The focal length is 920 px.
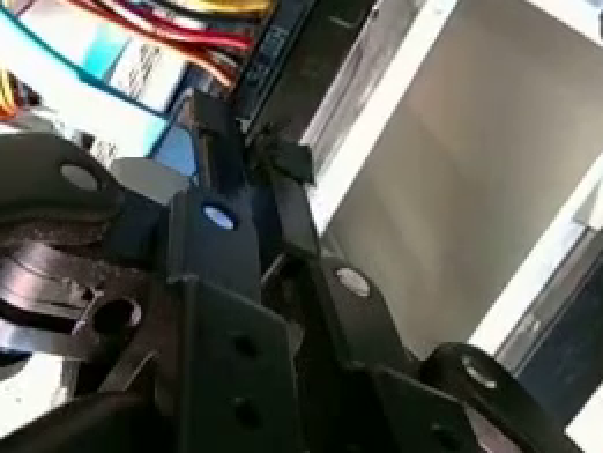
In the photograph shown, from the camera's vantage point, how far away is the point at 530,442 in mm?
116

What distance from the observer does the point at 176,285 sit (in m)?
0.102

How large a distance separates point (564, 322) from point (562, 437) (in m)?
0.068

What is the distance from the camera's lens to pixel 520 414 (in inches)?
4.77

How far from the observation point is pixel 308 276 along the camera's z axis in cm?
12.9

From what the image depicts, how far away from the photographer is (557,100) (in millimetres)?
230

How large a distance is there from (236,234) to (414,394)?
35 mm

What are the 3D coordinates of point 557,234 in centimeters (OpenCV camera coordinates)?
(4.9, 0.2, 18.4)

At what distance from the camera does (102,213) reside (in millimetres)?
107

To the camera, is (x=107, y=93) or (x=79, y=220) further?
(x=107, y=93)

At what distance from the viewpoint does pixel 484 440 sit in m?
0.118

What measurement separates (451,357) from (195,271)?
0.039 metres

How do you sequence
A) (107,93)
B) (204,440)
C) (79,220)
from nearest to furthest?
(204,440)
(79,220)
(107,93)

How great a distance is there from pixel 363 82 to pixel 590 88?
2.46 inches

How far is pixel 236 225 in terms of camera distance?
0.414ft

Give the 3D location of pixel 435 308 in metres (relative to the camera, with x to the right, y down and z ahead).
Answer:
(0.036, 0.022, 0.255)

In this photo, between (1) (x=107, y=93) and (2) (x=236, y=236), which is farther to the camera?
(1) (x=107, y=93)

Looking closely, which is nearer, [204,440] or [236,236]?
[204,440]

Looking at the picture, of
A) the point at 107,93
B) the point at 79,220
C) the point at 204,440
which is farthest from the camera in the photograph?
the point at 107,93

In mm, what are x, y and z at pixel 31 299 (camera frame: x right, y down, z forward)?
(-32, 9, 105)

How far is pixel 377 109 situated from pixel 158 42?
45 mm

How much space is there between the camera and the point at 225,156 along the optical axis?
0.466 ft

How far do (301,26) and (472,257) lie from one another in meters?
0.100
